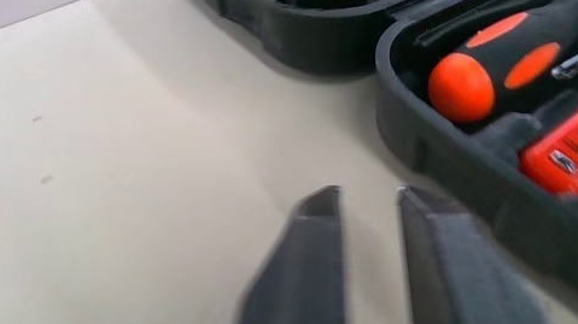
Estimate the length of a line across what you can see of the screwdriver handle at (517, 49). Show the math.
Physical span: about 2.3 cm
Edge pixels: (497, 22), (539, 77)
Apparent span = sqrt((539 - 497)^2 + (77 - 22)^2) = 69 px
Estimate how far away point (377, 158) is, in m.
0.151
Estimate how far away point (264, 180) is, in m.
0.143
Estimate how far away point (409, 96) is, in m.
0.130
